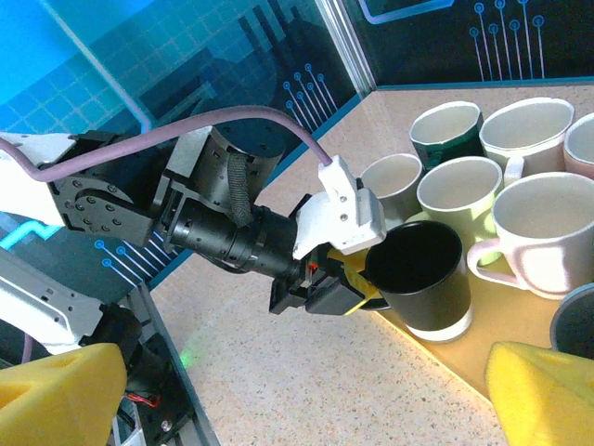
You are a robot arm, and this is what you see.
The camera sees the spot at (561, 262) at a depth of 28.8 centimetres.
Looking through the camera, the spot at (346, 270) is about 32.1 centimetres away.
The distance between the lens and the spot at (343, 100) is 95.1 centimetres.
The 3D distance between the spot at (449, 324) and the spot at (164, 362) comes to 40.2 centimetres.
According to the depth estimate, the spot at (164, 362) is 52.9 centimetres from the camera.
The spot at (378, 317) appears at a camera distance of 42.9 centimetres.
